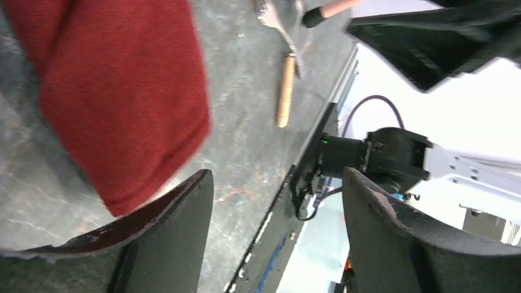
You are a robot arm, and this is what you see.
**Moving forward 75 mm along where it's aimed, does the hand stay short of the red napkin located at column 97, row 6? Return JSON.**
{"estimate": false}

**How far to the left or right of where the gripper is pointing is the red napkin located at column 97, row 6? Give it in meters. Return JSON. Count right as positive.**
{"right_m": -0.069}

